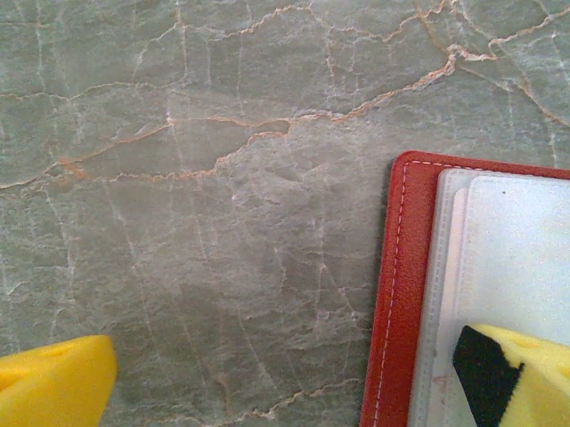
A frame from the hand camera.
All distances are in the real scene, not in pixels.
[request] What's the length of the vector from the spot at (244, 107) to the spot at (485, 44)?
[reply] About 7.5 centimetres apart.
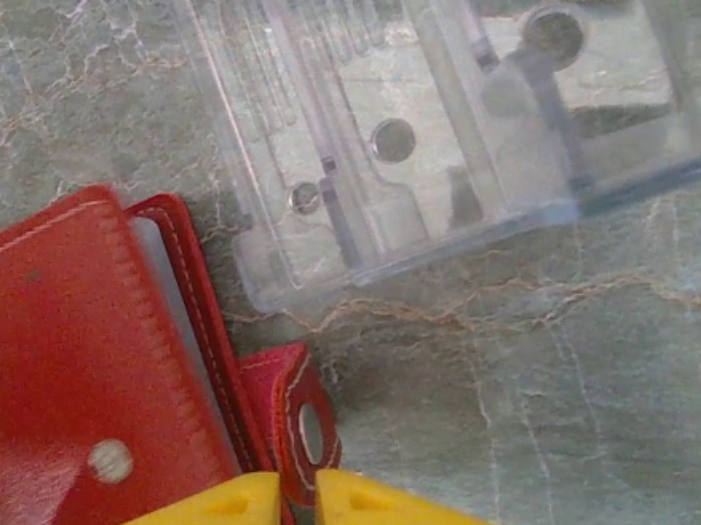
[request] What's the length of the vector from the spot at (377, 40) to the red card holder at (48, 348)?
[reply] About 9.0 centimetres apart.
